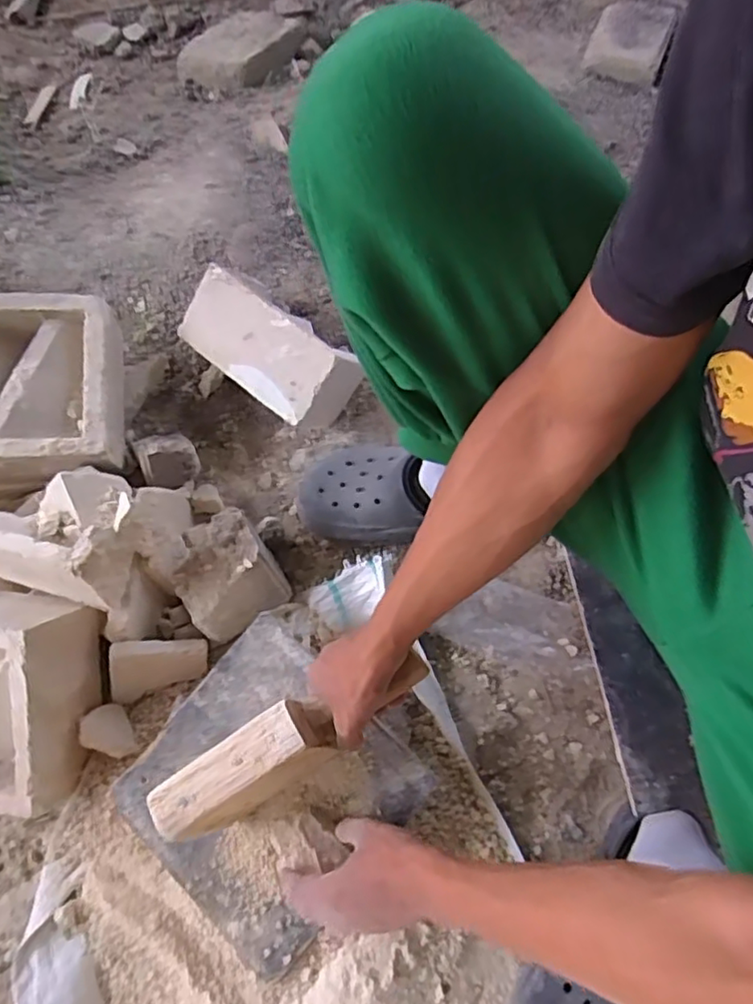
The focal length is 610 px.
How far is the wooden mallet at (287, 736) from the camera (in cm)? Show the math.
Edges: (157, 831), (419, 656)
Real size: about 27.5 cm
Size in pixels = sqrt((419 - 157)^2 + (831 - 656)^2) = 315 px
Distance = focal length * real size / size in pixels = 610 * 27.5 / 315 = 53.3 cm
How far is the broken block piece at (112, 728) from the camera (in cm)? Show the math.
Edges: (78, 732), (135, 732)
Real size: about 6.2 cm
Size in pixels = 135 - 78 = 57 px
Distance = focal length * real size / size in pixels = 610 * 6.2 / 57 = 66.4 cm
